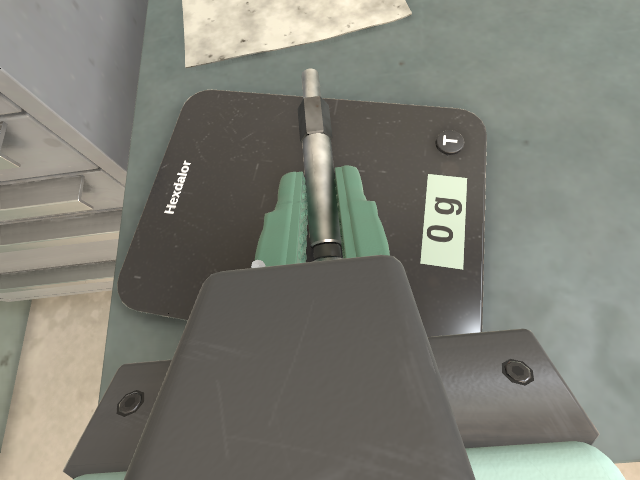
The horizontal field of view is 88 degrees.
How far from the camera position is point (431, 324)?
184 millimetres

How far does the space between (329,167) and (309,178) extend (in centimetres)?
1.1

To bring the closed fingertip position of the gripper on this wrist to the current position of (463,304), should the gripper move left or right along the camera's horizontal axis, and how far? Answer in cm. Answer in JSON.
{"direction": "right", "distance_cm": 7.9}

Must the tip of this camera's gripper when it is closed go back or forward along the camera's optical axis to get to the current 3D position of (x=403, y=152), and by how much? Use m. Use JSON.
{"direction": "forward", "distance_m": 0.055}

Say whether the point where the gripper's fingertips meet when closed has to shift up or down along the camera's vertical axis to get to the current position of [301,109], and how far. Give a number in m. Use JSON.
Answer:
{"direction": "up", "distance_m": 0.041}

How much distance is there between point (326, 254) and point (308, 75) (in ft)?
0.34

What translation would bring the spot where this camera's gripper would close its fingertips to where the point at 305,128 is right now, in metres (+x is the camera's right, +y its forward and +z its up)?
(-0.008, 0.002, 0.029)

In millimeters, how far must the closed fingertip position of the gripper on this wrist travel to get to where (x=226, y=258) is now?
82

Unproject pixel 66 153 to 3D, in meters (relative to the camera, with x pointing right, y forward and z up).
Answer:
(-0.266, 0.350, 0.091)

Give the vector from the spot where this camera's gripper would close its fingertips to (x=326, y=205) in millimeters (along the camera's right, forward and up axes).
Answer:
(3, -14, -12)

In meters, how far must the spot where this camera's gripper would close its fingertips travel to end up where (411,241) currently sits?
0.07

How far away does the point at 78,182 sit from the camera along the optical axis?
0.39m

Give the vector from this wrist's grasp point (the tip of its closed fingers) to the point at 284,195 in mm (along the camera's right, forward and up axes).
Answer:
(-16, -24, -9)

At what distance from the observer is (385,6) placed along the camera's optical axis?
11.44 inches

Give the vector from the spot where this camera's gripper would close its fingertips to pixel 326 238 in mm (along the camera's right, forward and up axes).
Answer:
(2, -19, -27)

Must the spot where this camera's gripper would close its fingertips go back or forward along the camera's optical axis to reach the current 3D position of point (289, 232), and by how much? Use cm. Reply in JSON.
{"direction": "back", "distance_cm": 4.8}

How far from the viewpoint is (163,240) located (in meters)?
0.22

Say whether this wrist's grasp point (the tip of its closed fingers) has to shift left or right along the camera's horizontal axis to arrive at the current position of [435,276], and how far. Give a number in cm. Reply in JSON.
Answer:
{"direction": "right", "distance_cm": 6.6}

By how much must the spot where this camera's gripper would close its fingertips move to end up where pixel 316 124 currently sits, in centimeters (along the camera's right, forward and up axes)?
(-0.2, 0.2, 3.1)
